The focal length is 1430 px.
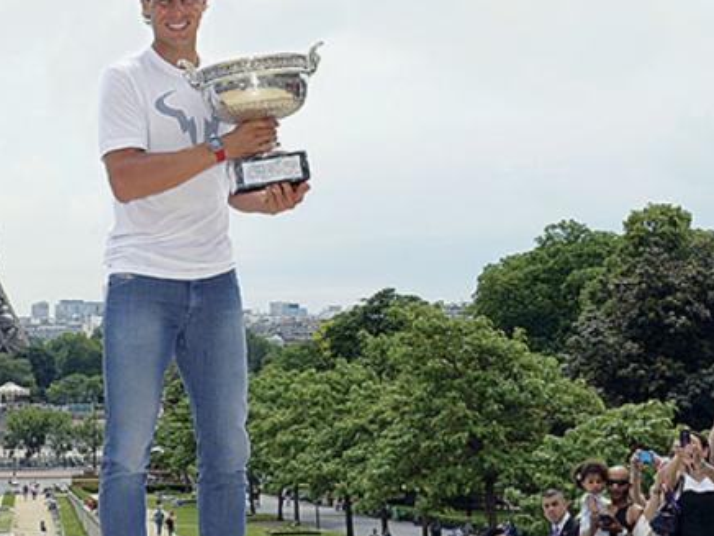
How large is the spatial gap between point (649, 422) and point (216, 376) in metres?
26.3

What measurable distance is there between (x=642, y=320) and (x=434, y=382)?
439 inches

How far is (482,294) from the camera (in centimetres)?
7247

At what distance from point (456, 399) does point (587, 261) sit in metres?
37.7

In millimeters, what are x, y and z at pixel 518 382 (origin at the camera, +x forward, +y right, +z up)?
(32223, 3551, -2513)

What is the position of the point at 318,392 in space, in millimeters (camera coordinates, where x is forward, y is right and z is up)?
(44119, -1205, -3782)

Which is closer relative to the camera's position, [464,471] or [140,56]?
[140,56]

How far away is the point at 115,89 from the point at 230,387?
39.7 inches

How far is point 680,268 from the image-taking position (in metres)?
42.0

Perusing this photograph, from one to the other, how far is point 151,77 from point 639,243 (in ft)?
157

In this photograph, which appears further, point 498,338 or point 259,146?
point 498,338

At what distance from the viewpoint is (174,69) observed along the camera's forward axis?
4.52 m

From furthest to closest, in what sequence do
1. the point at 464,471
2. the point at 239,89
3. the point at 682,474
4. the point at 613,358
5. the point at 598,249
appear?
1. the point at 598,249
2. the point at 613,358
3. the point at 464,471
4. the point at 682,474
5. the point at 239,89

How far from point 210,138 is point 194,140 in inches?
2.1

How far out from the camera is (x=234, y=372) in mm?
4558

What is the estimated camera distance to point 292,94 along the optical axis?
14.1 feet

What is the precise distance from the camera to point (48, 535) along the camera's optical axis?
46340 mm

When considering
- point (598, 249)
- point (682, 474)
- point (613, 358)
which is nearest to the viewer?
point (682, 474)

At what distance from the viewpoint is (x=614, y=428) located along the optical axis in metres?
30.1

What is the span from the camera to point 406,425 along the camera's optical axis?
3225 cm

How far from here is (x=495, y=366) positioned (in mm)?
32497

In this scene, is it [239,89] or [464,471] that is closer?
[239,89]

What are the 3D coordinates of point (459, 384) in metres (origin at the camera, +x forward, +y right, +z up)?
(31.99, 2.23, -2.54)
